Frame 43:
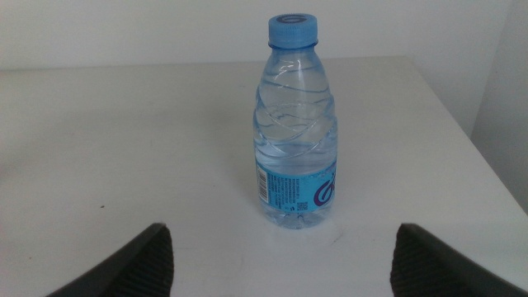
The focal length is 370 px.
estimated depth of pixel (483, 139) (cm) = 64.6
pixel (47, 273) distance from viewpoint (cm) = 28.4
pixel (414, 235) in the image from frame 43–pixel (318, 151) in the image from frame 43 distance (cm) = 16.3
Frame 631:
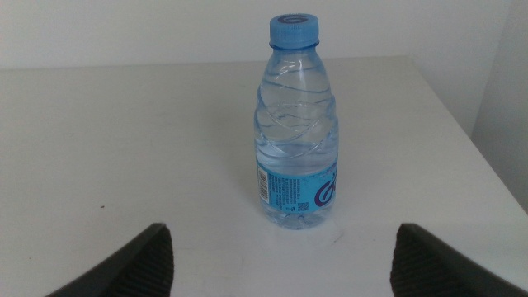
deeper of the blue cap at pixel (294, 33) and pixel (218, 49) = pixel (218, 49)
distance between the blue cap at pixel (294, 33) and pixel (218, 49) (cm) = 40.0
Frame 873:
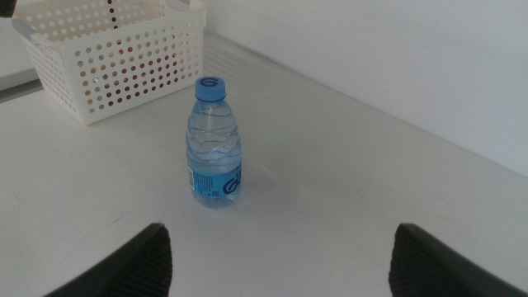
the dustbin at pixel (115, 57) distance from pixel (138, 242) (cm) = 51.5
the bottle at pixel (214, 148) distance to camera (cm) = 41.2
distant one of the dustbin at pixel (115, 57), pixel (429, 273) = dustbin at pixel (115, 57)
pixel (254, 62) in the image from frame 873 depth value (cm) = 77.7
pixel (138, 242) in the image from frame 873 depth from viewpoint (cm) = 10.0
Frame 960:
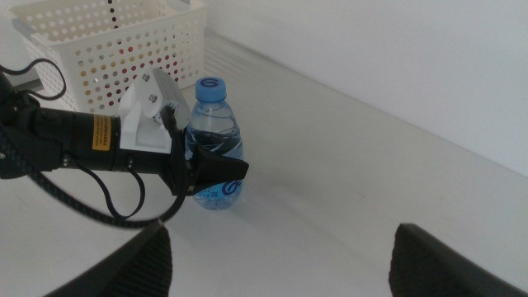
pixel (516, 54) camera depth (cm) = 48.1
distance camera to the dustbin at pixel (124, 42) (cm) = 54.8
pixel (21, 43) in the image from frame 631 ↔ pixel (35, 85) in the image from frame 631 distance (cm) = 9.8
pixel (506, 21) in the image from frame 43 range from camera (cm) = 57.4
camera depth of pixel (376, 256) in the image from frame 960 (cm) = 42.3
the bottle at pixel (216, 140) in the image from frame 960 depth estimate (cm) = 39.5
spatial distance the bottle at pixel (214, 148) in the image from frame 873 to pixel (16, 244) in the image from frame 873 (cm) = 24.5
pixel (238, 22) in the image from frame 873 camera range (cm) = 81.2
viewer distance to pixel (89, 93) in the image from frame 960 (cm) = 55.3
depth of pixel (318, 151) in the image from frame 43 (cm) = 26.6
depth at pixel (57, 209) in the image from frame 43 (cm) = 34.3
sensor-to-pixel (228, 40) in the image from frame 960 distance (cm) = 85.3
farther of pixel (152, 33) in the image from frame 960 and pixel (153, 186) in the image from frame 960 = pixel (152, 33) in the image from frame 960
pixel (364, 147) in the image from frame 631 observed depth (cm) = 40.0
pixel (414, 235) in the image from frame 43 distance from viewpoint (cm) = 10.4
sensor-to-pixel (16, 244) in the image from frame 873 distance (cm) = 41.6
